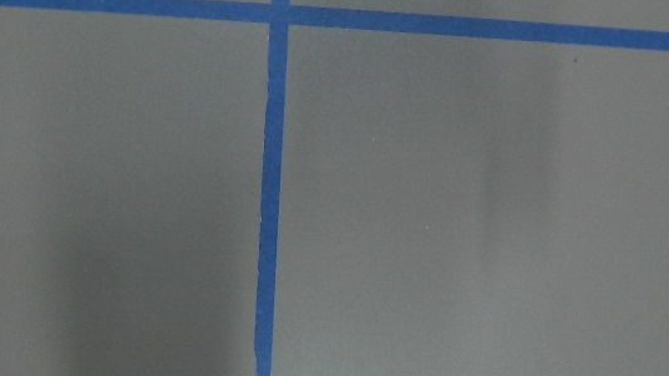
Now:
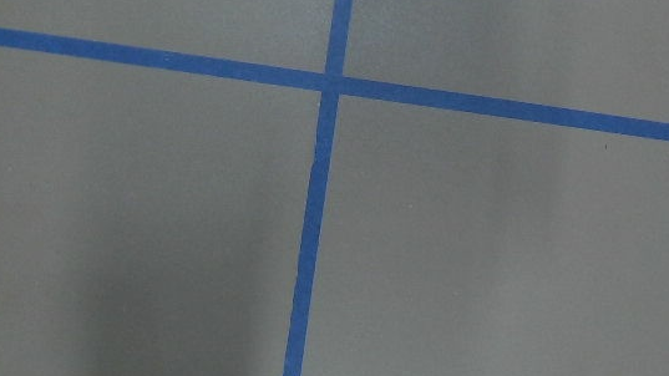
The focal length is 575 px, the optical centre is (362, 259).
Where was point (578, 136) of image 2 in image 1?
[548, 50]
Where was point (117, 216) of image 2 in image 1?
[68, 173]
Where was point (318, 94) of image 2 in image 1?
[266, 26]
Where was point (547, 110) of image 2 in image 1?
[513, 24]
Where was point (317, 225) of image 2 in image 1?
[277, 168]
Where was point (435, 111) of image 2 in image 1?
[392, 35]
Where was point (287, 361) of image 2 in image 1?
[258, 311]
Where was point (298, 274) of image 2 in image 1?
[261, 220]
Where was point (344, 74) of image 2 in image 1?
[292, 2]
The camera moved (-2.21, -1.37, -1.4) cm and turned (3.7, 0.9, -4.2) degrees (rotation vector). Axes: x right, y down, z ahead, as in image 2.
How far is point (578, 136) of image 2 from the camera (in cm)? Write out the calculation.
Same point in image 1: (548, 50)
Lens distortion: small
With the camera's turn undone = (548, 50) rotated by (-3.7, -0.9, 4.2) degrees = (548, 105)
Disparity in y = 105 - 136 = -31 px
Pixels from centre = 105 - 259 = -154 px
Depth = (focal length × move down - pixels from centre × move ahead) / disparity = (575 × (-1.37) - (-154) × (-1.4)) / (-31) = (-787.75 - 215.6) / (-31) = -1003.35 / (-31) = 32.4 cm
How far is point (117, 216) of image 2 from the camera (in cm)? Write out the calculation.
Same point in image 1: (68, 173)
Lens distortion: small
With the camera's turn undone = (68, 173) rotated by (-3.7, -0.9, 4.2) degrees = (65, 189)
Disparity in x = 65 - 117 = -52 px
Pixels from centre = 65 - 362 = -297 px
Depth = (focal length × move right - pixels from centre × move ahead) / disparity = (575 × (-2.21) - (-297) × (-1.4)) / (-52) = (-1270.75 - 415.8) / (-52) = -1686.55 / (-52) = 32.4 cm
